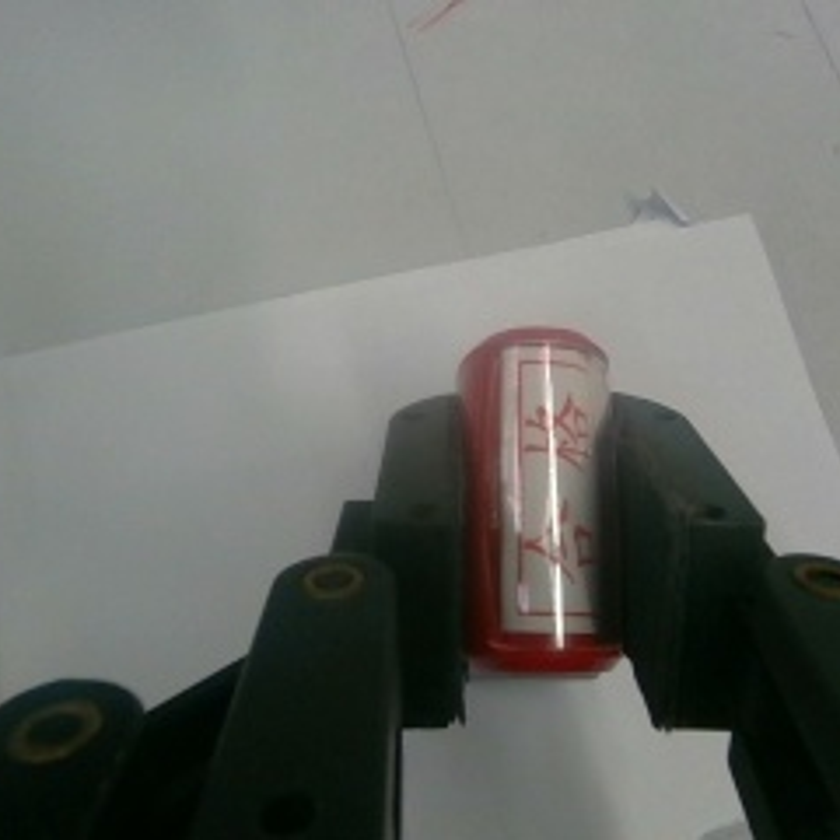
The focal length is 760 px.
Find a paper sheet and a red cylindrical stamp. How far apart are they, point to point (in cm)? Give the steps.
Paper sheet: at (183, 435), depth: about 13.3 cm
Red cylindrical stamp: at (533, 390), depth: about 9.2 cm
Gap in the image plane: about 5.8 cm
Depth gap = 13.3 - 9.2 = 4.1 cm
Distance = sqrt(gap in the image plane^2 + depth gap^2) = sqrt(5.8^2 + 4.1^2) = 7.1 cm
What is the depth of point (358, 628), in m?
0.064
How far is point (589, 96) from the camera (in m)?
0.162
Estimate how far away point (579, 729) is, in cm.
12.2
